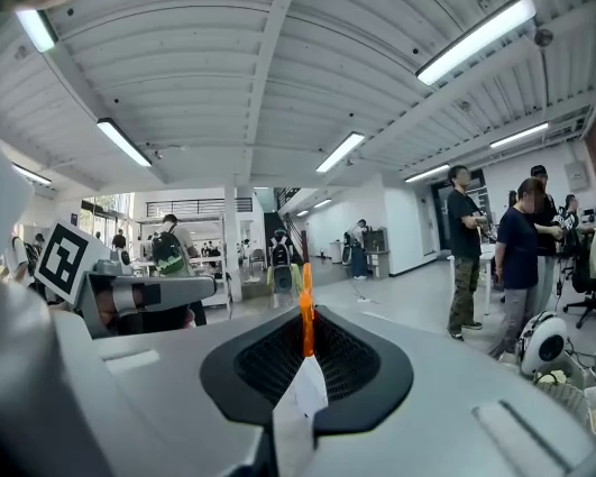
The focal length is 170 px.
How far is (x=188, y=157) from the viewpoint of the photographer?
8.786ft

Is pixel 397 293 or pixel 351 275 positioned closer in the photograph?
pixel 397 293

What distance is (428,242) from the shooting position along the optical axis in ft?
14.310

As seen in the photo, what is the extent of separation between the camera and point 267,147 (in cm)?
241.9

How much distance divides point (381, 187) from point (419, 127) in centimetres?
203.5

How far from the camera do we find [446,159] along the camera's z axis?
110.40 inches

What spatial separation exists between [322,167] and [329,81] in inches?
60.32

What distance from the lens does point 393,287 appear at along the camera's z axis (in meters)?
3.185

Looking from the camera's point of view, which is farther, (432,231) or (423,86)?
(432,231)

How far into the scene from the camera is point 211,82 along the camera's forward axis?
1255 millimetres

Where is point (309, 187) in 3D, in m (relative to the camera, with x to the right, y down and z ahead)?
(0.291, -1.357, 4.398)

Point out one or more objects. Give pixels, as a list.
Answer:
- white tag (300, 398)
- stick (306, 320)

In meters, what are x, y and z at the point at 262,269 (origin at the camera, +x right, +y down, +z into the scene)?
(-1.205, 1.055, 5.627)

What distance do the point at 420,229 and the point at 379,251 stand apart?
1.712 metres

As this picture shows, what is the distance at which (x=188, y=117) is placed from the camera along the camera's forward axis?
1696 millimetres

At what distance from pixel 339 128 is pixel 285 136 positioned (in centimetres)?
87.2

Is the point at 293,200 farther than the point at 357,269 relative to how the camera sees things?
Yes

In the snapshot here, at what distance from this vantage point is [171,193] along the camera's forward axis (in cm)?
754.1
